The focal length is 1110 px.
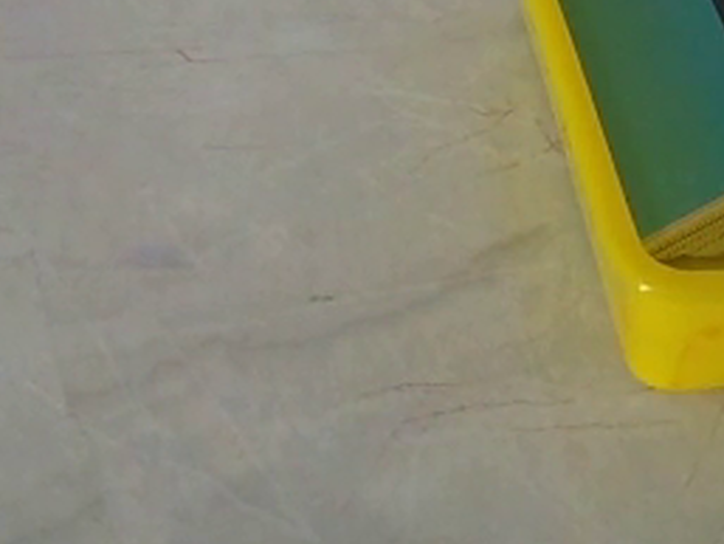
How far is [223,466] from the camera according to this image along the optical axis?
0.617ft

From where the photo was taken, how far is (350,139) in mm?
236

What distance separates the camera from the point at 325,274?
8.39 inches

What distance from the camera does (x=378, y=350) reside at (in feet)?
0.662

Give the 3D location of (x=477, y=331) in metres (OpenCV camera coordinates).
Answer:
(0.021, 0.011, 0.204)

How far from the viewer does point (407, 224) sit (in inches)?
8.67

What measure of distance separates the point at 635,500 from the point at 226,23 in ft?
0.481

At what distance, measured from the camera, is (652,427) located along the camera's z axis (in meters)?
0.190

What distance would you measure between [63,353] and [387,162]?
0.252ft

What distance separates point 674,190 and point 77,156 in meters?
0.123

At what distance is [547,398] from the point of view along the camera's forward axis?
19.4 cm

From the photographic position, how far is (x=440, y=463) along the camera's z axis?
0.187m

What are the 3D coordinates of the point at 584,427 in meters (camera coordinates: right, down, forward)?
(0.037, 0.026, 0.191)

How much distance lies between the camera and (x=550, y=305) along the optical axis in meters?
0.206

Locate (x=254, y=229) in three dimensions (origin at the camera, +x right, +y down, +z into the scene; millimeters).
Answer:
(-22, -9, 221)

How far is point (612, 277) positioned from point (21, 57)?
0.154 metres
